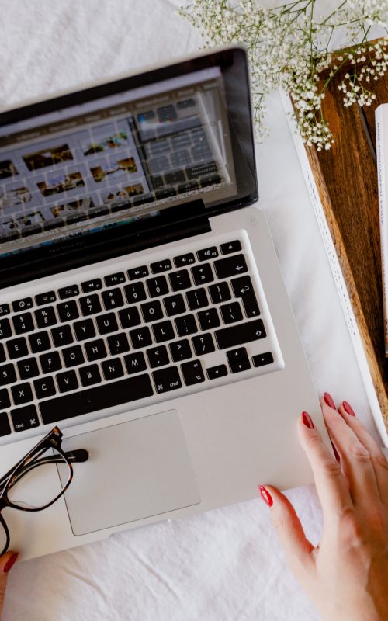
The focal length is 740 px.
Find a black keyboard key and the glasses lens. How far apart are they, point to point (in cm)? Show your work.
Black keyboard key: pixel (96, 398), depth ≈ 59.9 cm
Glasses lens: pixel (38, 481), depth ≈ 60.3 cm
Gap in the image plane ≈ 8.4 cm
Depth gap = 60.3 − 59.9 = 0.4 cm
Distance = √(gap in the image plane² + depth gap²) = √(8.4² + 0.4²) = 8.4 cm
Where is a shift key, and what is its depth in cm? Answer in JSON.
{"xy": [240, 334], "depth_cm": 59.5}
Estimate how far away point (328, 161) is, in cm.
60.6
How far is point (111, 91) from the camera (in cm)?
44.8
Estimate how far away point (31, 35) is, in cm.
65.9
